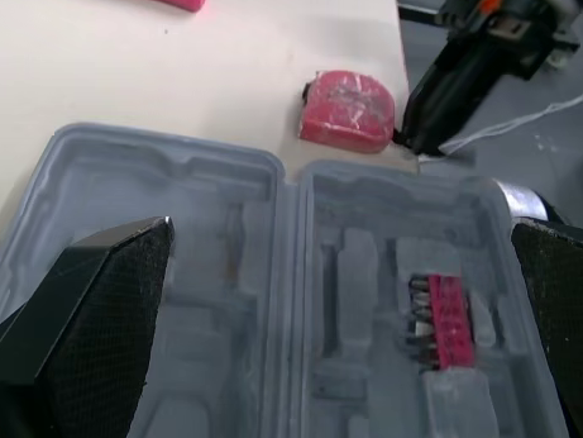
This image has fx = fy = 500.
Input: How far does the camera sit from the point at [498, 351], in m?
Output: 0.24m
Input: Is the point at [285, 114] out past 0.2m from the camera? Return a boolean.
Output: true
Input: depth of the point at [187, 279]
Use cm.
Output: 23cm
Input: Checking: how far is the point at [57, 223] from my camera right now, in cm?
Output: 23cm
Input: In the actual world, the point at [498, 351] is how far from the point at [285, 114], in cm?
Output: 18cm
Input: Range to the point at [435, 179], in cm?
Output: 28cm
